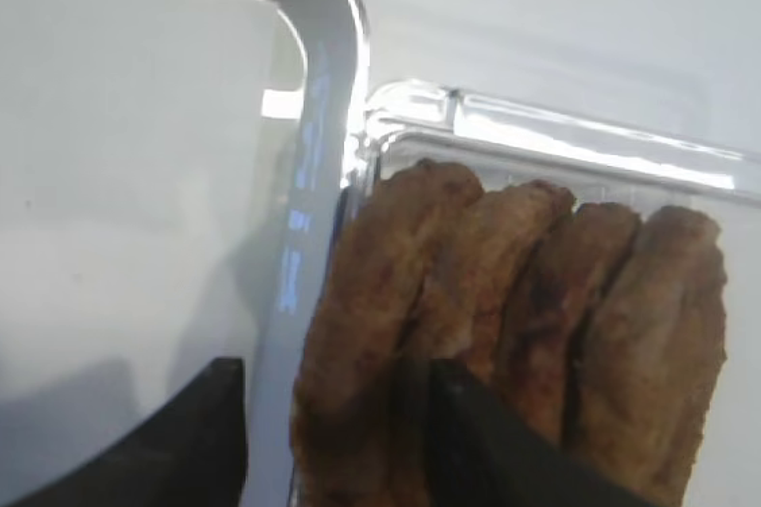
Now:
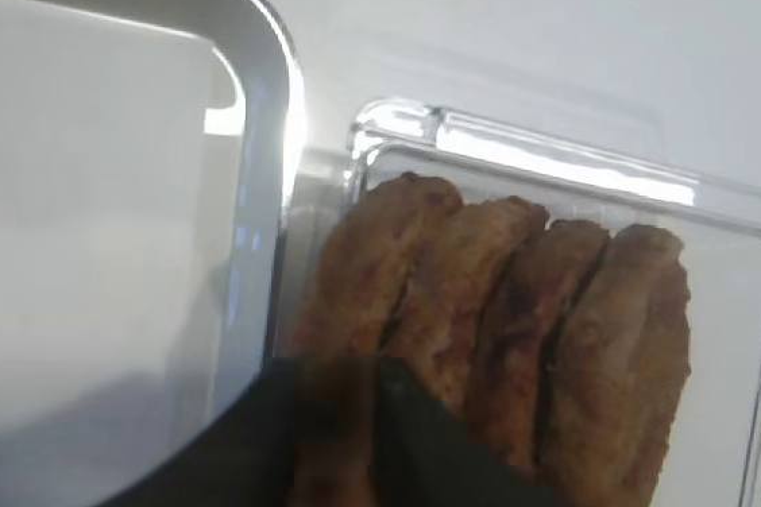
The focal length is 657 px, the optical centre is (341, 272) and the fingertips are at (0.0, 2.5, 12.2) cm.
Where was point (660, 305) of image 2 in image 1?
[695, 293]
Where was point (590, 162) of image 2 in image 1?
[621, 143]
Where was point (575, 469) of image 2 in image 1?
[604, 470]
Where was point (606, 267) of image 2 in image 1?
[637, 256]
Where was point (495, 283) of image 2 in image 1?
[518, 277]
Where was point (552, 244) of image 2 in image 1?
[579, 232]
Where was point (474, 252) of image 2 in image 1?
[495, 245]
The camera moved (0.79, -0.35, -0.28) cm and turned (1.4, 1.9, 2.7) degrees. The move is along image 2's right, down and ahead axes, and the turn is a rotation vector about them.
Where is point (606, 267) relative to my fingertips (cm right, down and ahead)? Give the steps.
In image 1: (637, 256)
Lens distortion: small
With the camera's turn undone = (637, 256) rotated by (-1.4, -1.9, -2.7) degrees = (610, 259)
Shift in y = 259 - 267 = -8 px, too small to triangulate
Depth ≈ 15.4 cm
Right of the camera = (x - centre x) × depth / focal length = (606 - 341) × 15.4 / 657 = 6.2 cm
Down from the camera = (y - centre y) × depth / focal length = (267 - 272) × 15.4 / 657 = -0.1 cm
From the fingertips = (right, down, depth) - fingertips = (6.2, -0.1, 15.4) - (0.0, 2.5, 12.2) = (6.2, -2.6, 3.2) cm
Between the fingers? no
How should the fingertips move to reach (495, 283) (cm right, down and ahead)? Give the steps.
In image 1: (518, 277)
Lens distortion: small
With the camera's turn undone = (518, 277) rotated by (-1.4, -1.9, -2.7) degrees = (495, 285)
Shift in y = 285 - 283 = 2 px, too small to triangulate
Depth ≈ 15.0 cm
Right of the camera = (x - centre x) × depth / focal length = (495 - 341) × 15.0 / 657 = 3.5 cm
Down from the camera = (y - centre y) × depth / focal length = (283 - 272) × 15.0 / 657 = 0.3 cm
From the fingertips = (right, down, depth) - fingertips = (3.5, 0.3, 15.0) - (0.0, 2.5, 12.2) = (3.5, -2.2, 2.8) cm
Between the fingers? no
